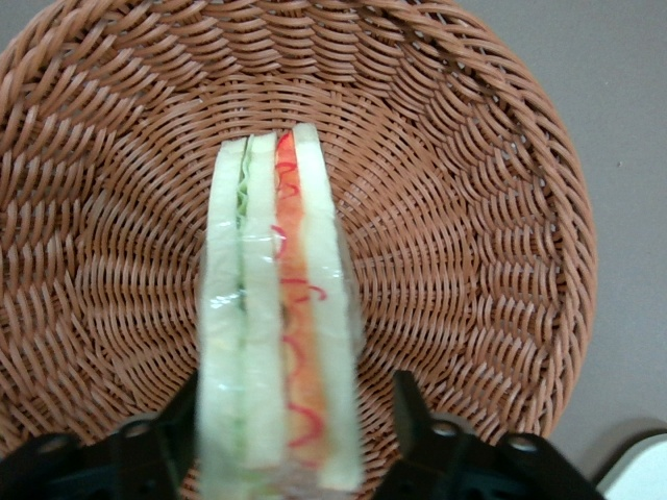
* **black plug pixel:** Not in the image.
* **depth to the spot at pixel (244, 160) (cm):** 17.2
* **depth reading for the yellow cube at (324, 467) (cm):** Not visible.
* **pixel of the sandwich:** (277, 313)
